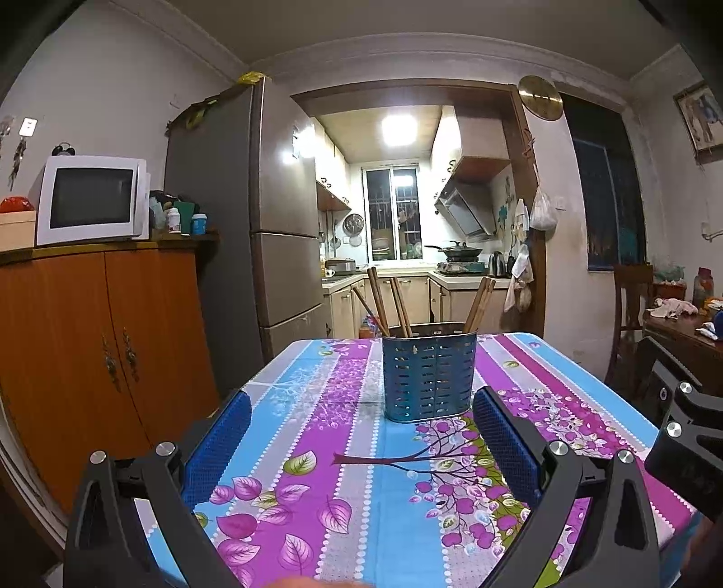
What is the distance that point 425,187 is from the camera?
3534mm

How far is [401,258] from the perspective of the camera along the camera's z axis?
385.0 cm

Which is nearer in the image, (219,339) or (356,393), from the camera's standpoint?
(356,393)

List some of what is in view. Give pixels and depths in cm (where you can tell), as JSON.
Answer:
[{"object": "white microwave", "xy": [91, 199]}, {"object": "blue perforated metal utensil holder", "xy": [429, 376], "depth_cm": 40.1}, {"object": "tall grey refrigerator", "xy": [253, 226], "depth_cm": 94.3}, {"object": "floral striped tablecloth", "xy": [316, 452], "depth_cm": 35.5}, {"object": "orange wooden cabinet", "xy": [113, 344]}]

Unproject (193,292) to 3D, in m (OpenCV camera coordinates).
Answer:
(-0.628, -0.059, 0.911)

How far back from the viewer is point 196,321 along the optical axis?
923 millimetres

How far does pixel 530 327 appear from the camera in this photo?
62.46 inches

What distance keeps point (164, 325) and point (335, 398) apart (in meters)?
0.661

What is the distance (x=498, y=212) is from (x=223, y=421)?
2503 mm

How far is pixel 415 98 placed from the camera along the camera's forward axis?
4.853ft

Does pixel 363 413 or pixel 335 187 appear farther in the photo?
pixel 335 187

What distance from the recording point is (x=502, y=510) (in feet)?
0.695

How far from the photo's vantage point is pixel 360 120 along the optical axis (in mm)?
2288

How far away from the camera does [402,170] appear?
3.576m

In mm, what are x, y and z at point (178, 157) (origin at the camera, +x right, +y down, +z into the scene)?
(-887, -734, 996)

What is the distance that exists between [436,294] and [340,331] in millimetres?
929

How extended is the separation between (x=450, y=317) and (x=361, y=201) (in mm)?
2460

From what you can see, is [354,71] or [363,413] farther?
[354,71]
